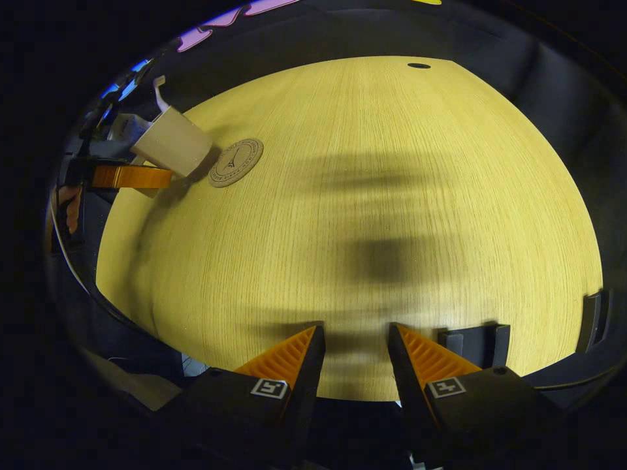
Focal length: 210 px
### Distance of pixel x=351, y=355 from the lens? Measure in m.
0.135 meters

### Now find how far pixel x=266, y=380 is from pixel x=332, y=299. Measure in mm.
96 millimeters

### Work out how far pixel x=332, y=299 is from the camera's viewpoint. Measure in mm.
158 millimeters

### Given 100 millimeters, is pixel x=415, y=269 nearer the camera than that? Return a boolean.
false

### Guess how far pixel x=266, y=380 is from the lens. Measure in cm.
7.0 centimeters

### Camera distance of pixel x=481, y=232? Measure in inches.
5.3 inches

